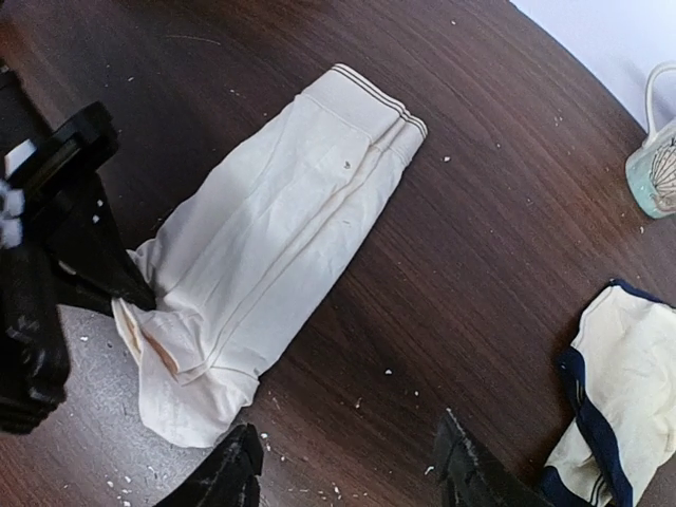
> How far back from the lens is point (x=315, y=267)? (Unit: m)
Approx. 0.191 m
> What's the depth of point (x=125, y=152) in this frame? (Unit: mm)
Approx. 208 mm
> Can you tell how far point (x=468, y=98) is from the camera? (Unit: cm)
Approx. 26.8 cm
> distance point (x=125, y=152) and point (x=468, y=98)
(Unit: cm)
Approx. 26.8 cm
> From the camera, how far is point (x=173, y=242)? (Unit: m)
Approx. 0.185 m
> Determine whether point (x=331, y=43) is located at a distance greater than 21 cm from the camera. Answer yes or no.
Yes
